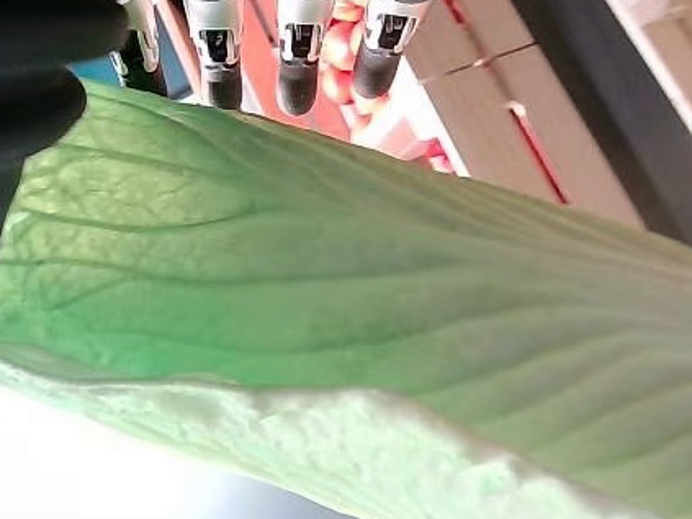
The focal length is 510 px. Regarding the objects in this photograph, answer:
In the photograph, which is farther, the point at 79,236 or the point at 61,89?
the point at 79,236

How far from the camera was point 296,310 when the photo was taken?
9.9 centimetres

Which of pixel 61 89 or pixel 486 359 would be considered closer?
pixel 61 89

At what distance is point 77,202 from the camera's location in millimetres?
98

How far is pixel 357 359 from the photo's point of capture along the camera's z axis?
0.10 m

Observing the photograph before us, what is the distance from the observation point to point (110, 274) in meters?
0.10

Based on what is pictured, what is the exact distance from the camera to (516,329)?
0.341 ft

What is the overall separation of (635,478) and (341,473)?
0.05 meters

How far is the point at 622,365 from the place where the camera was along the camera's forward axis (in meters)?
0.10

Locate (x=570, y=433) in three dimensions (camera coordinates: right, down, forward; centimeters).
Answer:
(3.9, 3.0, 10.1)

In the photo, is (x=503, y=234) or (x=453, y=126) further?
(x=453, y=126)

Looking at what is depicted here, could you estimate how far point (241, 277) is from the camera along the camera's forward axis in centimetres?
9.9

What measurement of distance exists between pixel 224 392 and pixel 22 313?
42mm

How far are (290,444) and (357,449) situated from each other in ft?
0.04

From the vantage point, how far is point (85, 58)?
5.8 centimetres

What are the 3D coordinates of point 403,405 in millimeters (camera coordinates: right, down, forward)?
(10, 26, 98)

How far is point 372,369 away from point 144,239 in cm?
5.0
